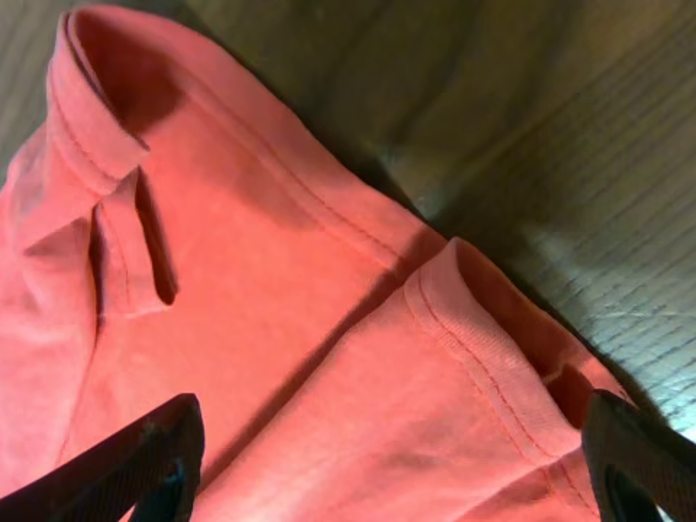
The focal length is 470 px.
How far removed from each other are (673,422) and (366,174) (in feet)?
0.367

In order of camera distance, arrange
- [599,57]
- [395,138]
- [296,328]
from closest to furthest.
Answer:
[599,57] → [395,138] → [296,328]

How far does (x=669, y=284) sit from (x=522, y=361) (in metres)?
0.044

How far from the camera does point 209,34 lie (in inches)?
5.53

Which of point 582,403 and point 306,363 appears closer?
point 582,403

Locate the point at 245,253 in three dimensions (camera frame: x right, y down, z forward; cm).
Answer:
(-3.3, -0.3, 15.6)

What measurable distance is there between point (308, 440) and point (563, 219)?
0.105 meters

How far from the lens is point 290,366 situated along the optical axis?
161 mm

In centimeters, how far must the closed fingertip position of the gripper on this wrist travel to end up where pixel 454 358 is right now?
3.8

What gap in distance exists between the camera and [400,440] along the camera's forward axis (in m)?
0.143

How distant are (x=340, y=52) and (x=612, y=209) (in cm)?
8.4

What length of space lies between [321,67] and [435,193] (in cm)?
4.8

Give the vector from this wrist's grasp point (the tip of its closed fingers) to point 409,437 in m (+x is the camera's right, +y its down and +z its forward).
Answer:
(0.011, 0.019, 0.047)

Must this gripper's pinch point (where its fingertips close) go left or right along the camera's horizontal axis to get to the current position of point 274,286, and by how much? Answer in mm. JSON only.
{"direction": "left", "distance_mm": 32}

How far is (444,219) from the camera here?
13.1cm

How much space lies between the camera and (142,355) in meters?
0.182

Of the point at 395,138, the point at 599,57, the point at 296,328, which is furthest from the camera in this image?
the point at 296,328

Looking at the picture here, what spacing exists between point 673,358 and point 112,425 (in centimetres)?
20.2

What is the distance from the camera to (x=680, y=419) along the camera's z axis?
123mm

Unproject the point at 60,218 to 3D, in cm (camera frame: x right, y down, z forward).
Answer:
(-8.0, -1.2, 13.9)

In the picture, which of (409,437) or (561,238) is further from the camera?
(409,437)

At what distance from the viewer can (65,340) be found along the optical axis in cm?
17.8

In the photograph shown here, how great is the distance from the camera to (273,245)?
0.497 ft

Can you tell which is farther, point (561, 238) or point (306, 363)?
point (306, 363)

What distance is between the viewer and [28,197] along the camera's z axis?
0.140 metres

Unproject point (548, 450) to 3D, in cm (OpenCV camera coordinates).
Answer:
(5.6, 5.2, 12.5)

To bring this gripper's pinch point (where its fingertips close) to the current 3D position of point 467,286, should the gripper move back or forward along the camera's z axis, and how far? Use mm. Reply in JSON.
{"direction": "forward", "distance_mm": 25}
